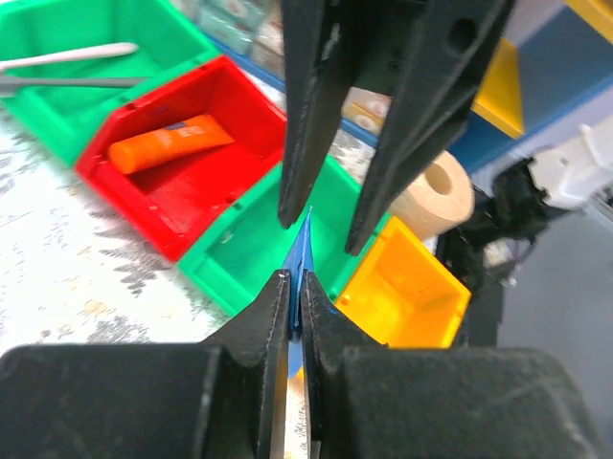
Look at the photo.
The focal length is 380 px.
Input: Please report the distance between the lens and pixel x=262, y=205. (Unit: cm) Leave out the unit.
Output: 42
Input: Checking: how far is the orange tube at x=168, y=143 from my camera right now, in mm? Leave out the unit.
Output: 347
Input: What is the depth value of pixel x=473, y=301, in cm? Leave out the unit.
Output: 51
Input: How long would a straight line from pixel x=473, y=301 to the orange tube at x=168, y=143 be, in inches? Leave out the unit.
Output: 17
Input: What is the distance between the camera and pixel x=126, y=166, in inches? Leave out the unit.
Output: 12
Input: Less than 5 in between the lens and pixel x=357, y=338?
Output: Yes
